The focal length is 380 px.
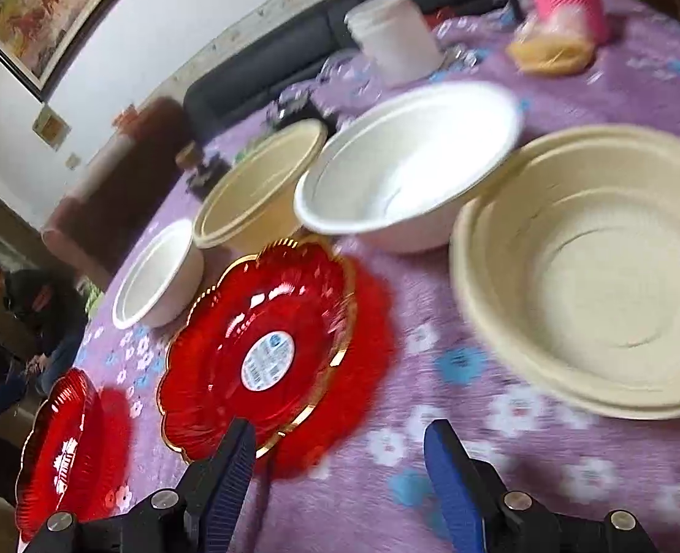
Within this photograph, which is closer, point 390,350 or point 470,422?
point 470,422

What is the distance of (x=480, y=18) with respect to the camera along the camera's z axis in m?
0.438

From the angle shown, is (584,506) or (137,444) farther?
(137,444)

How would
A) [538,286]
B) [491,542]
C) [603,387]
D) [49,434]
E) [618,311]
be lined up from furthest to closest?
1. [49,434]
2. [538,286]
3. [618,311]
4. [603,387]
5. [491,542]

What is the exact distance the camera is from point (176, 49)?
149.2 cm

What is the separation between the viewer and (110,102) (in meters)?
1.721

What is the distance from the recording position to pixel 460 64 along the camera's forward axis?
366 mm

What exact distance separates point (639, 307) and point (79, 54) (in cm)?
241.9

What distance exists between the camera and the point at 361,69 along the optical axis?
504 mm

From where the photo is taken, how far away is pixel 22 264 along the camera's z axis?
2375 millimetres

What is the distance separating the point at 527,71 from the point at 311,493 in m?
0.388

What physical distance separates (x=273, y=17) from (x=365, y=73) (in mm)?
1269

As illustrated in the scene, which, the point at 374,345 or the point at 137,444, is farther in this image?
the point at 137,444

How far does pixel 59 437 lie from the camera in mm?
324

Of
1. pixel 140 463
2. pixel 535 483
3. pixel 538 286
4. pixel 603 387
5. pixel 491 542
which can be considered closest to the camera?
pixel 491 542

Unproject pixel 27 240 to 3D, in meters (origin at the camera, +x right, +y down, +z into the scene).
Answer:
(-2.717, -0.434, 2.461)

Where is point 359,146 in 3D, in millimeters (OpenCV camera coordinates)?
(14, -97, 268)

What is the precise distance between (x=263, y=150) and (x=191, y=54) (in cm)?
165.3

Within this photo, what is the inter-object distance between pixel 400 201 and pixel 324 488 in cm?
19.3

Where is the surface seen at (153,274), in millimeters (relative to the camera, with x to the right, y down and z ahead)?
(-208, -7, 386)

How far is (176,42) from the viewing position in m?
1.456

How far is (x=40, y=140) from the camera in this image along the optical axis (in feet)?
6.253

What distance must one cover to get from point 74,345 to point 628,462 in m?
2.334
